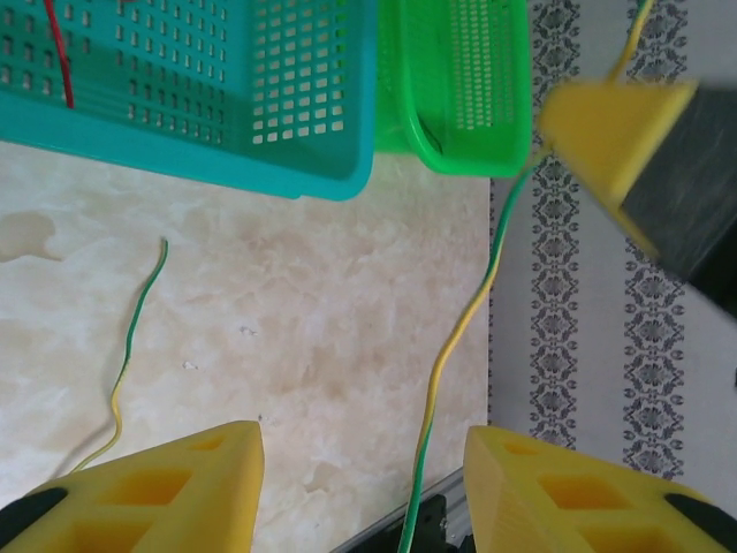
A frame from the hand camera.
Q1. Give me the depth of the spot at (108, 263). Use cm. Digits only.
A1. 27.3

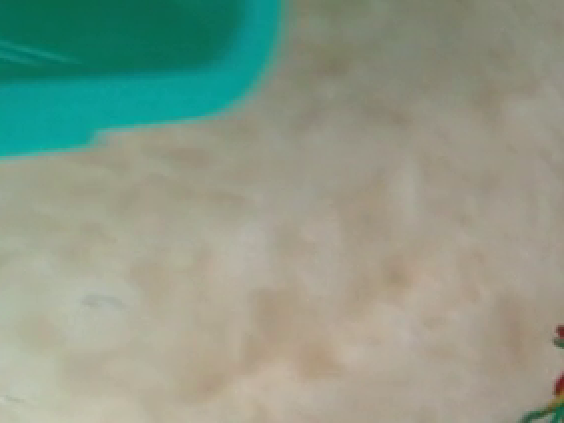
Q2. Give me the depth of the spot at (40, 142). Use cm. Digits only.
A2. 18.1

